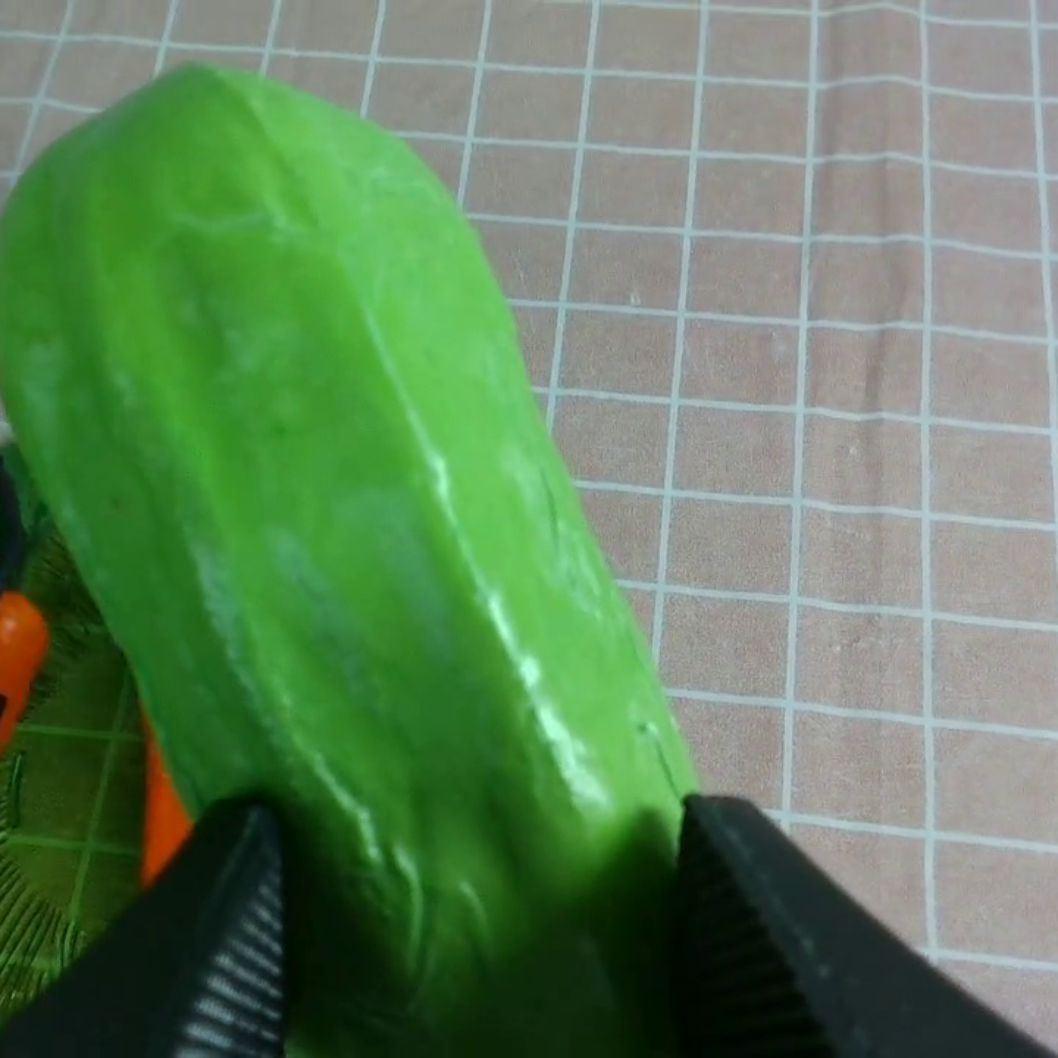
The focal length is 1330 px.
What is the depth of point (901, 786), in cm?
45.8
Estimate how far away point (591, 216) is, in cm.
54.4
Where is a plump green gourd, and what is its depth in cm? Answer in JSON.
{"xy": [304, 479], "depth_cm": 10.5}
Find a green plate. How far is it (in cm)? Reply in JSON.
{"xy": [43, 876], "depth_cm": 46.4}
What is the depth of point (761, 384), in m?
0.515
